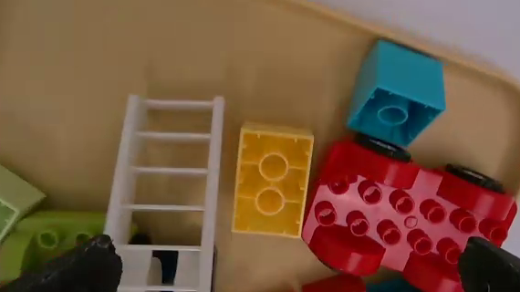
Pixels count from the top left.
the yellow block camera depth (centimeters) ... 16.4
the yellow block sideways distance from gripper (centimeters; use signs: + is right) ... -0.7
